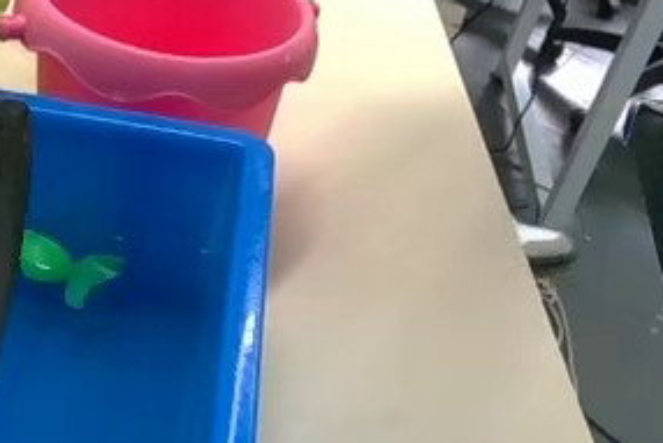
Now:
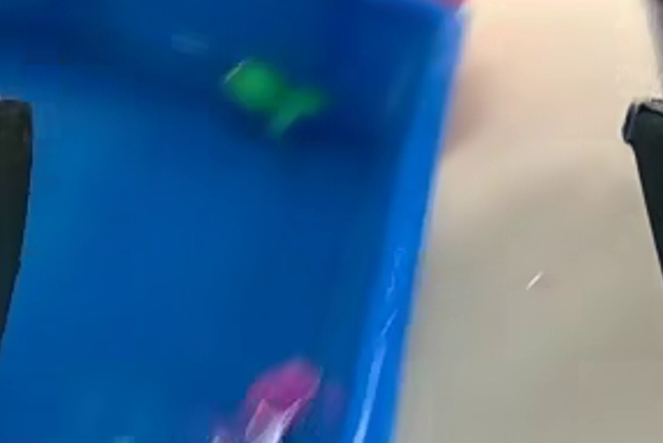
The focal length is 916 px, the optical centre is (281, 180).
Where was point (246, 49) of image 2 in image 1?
[38, 212]
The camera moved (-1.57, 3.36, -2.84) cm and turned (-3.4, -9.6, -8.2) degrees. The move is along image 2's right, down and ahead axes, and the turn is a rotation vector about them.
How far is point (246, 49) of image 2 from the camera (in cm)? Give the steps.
In image 1: (38, 212)
Lens distortion: small
With the camera's turn undone = (38, 212) rotated by (3.4, 9.6, 8.2) degrees = (198, 134)
Disparity in y = 134 - 49 = 85 px
Pixels from centre = 134 - 180 = -46 px
Depth = (focal length · move down - pixels from centre · move ahead) / disparity = (916 · 3.36 - (-46) · (-2.84)) / 85 = (3077.76 - 130.64) / 85 = 2947.12 / 85 = 34.7 cm
